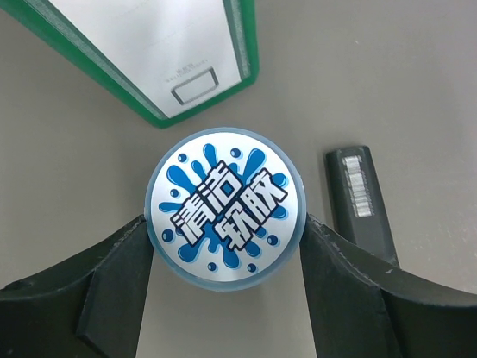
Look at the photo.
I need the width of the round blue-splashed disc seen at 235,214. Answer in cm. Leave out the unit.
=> 6
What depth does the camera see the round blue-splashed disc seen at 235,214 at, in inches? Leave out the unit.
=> 5
